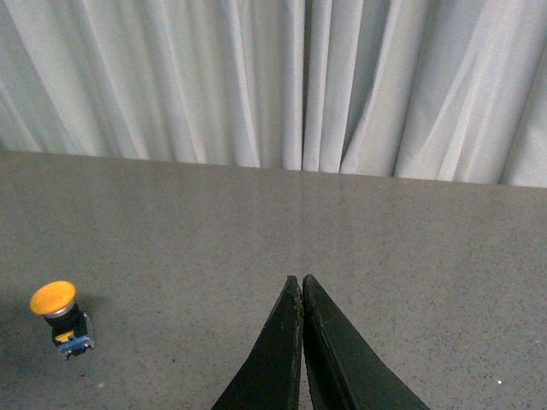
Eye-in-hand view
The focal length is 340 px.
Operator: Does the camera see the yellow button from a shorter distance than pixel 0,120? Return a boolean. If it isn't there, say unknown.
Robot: True
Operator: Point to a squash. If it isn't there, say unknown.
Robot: unknown
